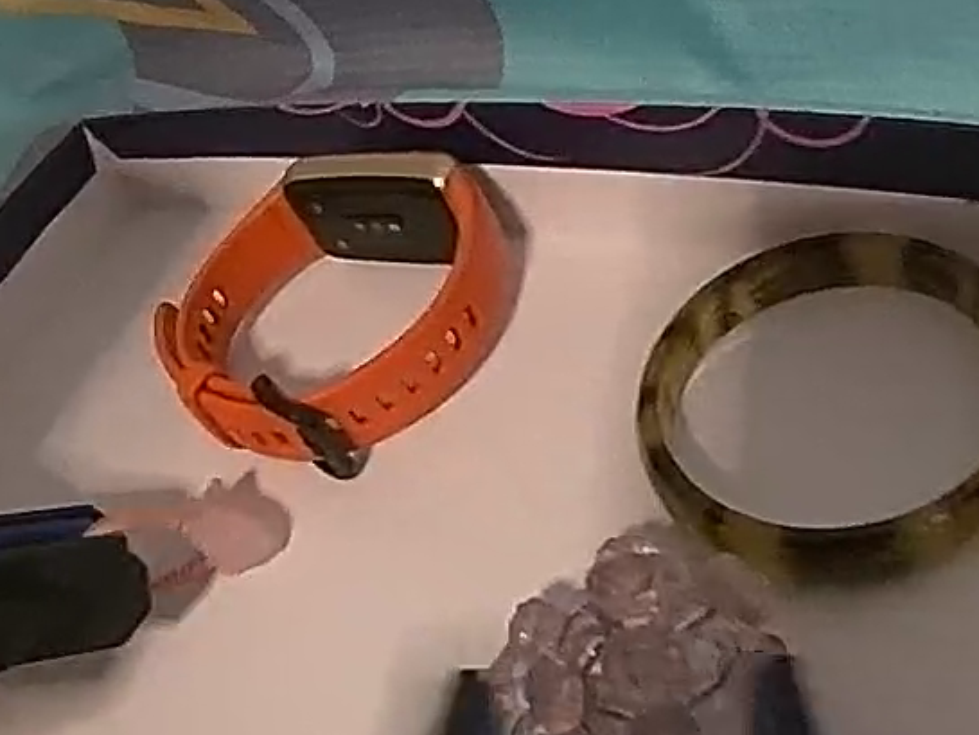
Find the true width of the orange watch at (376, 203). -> ~6.7 centimetres
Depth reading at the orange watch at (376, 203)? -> ~20.8 centimetres
